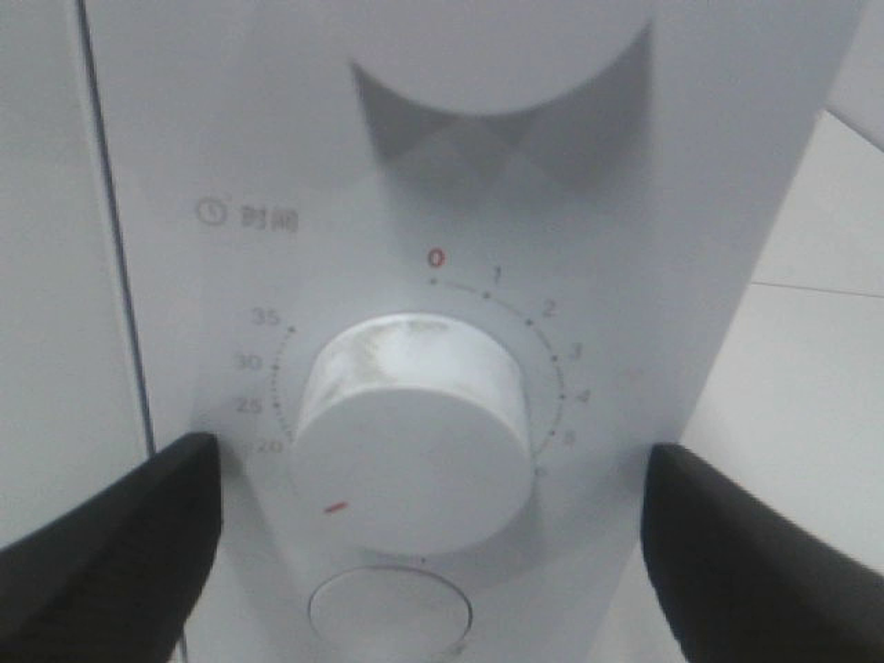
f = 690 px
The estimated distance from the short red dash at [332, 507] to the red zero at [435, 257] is 1.6 in.
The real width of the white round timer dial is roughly 1.3 in.
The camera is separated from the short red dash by 4.1 in.
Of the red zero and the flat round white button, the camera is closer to the red zero.
